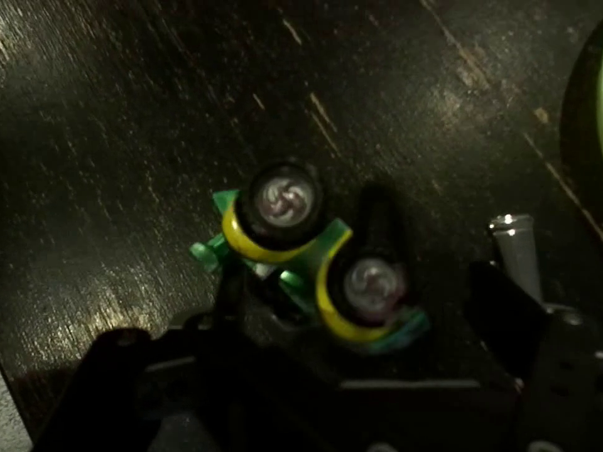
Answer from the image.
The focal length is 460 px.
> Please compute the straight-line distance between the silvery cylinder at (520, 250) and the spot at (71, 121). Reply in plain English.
I get 21.9 centimeters.
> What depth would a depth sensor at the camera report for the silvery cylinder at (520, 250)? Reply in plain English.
It's about 20.2 centimeters away.
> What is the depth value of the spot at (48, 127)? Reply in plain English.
It's 22.7 centimeters away.
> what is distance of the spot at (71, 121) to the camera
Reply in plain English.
Around 22.6 centimeters.
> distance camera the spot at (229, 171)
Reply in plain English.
About 21.7 centimeters from the camera.
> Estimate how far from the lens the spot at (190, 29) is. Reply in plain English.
Its depth is about 22.8 centimeters.
